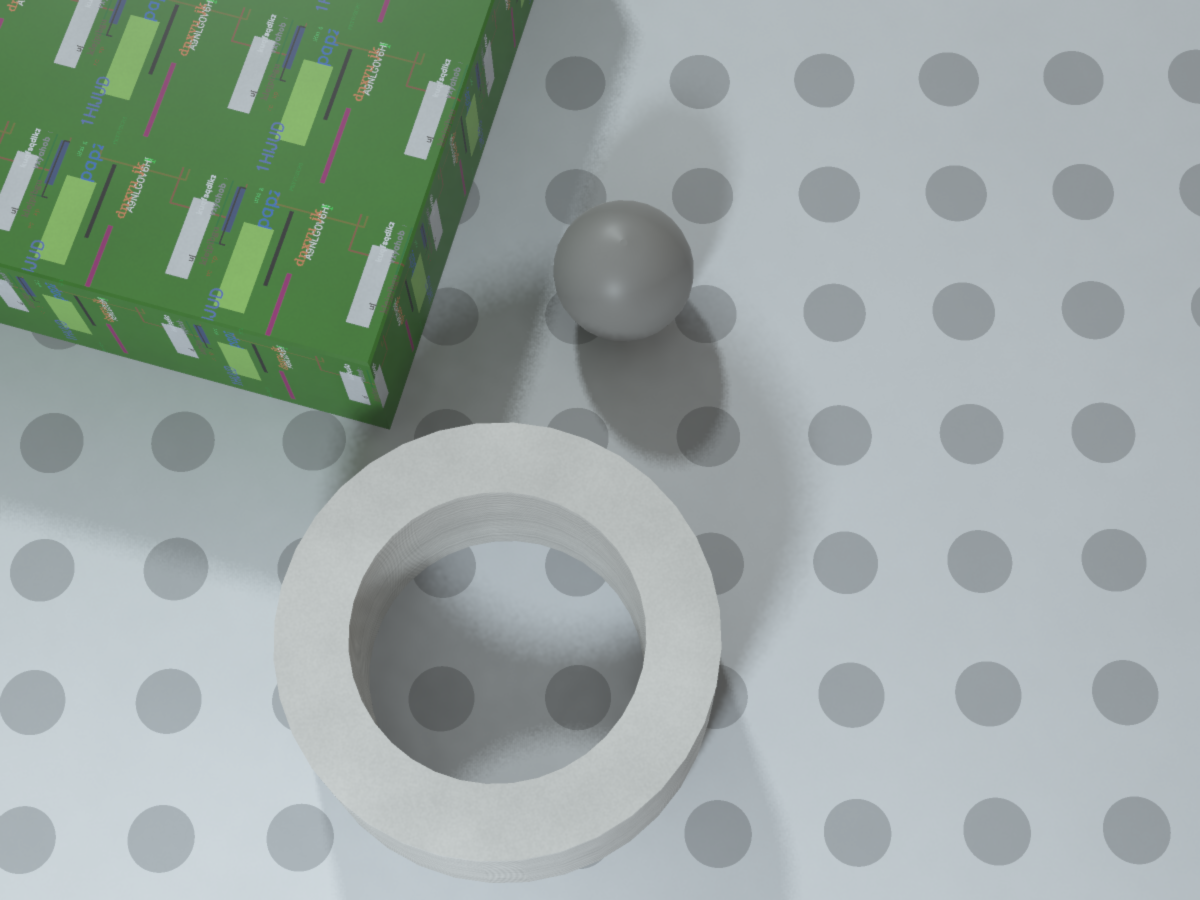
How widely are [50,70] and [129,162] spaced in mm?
37

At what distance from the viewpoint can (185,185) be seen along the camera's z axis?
1.885 ft

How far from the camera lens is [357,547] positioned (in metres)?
0.549

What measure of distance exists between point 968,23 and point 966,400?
12.2 cm

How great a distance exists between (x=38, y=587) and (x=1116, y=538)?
0.303m

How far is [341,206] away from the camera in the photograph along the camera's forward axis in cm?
57.2

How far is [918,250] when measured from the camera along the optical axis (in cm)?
62.5

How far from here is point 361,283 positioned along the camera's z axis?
22.26 inches

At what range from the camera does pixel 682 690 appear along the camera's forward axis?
0.537m

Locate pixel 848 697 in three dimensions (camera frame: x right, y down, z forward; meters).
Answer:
(0.068, 0.068, 0.585)

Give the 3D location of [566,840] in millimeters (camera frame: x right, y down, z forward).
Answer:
(-8, 97, 526)

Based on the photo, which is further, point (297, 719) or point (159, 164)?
point (159, 164)

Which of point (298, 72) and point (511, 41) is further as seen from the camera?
point (511, 41)

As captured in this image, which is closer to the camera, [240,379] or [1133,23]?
[240,379]

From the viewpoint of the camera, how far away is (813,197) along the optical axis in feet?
2.070

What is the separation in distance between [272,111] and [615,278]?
104 mm

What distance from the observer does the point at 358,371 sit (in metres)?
0.565
